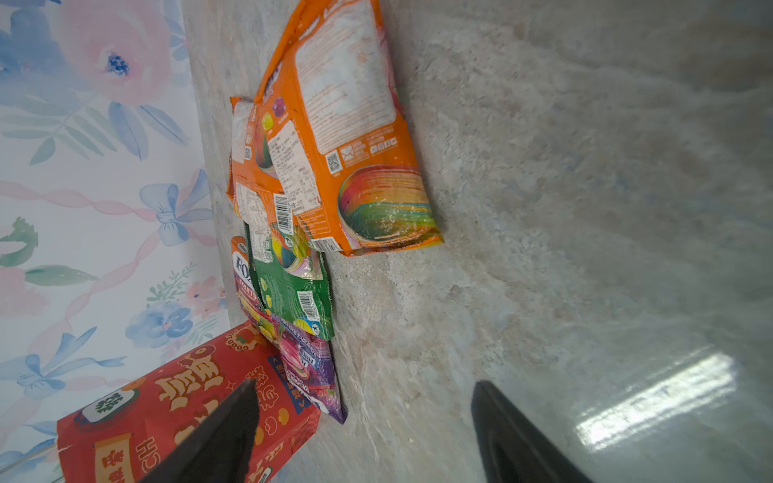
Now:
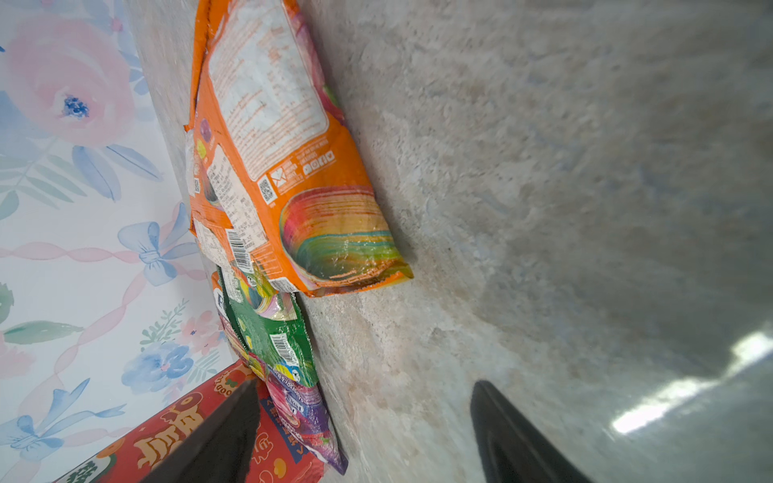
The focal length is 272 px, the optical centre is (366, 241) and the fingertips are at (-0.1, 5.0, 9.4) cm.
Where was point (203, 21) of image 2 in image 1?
[296, 19]
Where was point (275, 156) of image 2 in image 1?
[347, 136]
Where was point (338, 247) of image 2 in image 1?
[389, 213]
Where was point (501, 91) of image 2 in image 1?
[532, 111]
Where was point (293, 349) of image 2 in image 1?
[316, 306]
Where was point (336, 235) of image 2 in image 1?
[389, 203]
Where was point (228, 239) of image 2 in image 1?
[275, 203]
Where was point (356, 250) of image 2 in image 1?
[402, 216]
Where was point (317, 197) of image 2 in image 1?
[378, 172]
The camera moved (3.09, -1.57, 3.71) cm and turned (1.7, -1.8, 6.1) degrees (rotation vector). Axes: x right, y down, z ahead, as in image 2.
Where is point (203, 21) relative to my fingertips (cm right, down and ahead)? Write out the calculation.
Match in image 1: (296, 19)
Lens distortion: small
With the camera's turn undone = (296, 19) rotated by (-1.7, 1.8, -6.1) degrees = (285, 42)
Disparity in x = 285 − 203 = 82 px
Pixels from centre = 285 − 366 = -81 px
Depth = (focal length × move right − pixels from centre × move ahead) / disparity = (272 × 3.09 − (-81) × 3.71) / 82 = (840.48 − (-300.51)) / 82 = 1140.99 / 82 = 13.9 cm
Right of the camera ≈ -8.3 cm
Down from the camera ≈ -10.6 cm
Offset = (right, down, depth) − fingertips = (-8.3, -10.6, 13.9) − (-0.1, 5.0, 9.4) = (-8.2, -15.6, 4.5) cm
If I closed now, would that point be between the fingertips? no
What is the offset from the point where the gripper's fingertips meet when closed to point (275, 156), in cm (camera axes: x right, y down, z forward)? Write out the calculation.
Match in image 1: (347, 136)
Lens distortion: small
With the camera's turn undone = (347, 136) rotated by (-1.7, 1.8, -6.1) degrees = (345, 148)
Disparity in x = 345 − 275 = 70 px
Pixels from centre = 345 − 366 = -21 px
Depth = (focal length × move right − pixels from centre × move ahead) / disparity = (272 × 3.09 − (-21) × 3.71) / 70 = (840.48 − (-77.91)) / 70 = 918.39 / 70 = 13.1 cm
Right of the camera ≈ -4.4 cm
Down from the camera ≈ -3.8 cm
Offset = (right, down, depth) − fingertips = (-4.4, -3.8, 13.1) − (-0.1, 5.0, 9.4) = (-4.3, -8.8, 3.7) cm
If I closed now, would that point be between the fingertips? no
